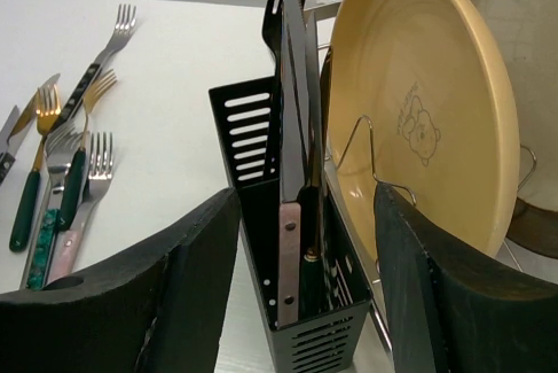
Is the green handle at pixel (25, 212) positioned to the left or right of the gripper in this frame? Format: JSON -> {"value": "left"}
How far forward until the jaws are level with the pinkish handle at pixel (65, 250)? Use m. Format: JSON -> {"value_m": 0.091}
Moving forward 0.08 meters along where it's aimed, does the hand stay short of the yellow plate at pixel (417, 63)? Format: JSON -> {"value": true}
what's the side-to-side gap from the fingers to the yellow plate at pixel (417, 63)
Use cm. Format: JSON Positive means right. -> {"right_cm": 6.4}
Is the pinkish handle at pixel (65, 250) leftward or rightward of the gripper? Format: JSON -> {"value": "left"}
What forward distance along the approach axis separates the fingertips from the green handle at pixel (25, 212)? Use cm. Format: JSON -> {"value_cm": 12.7}
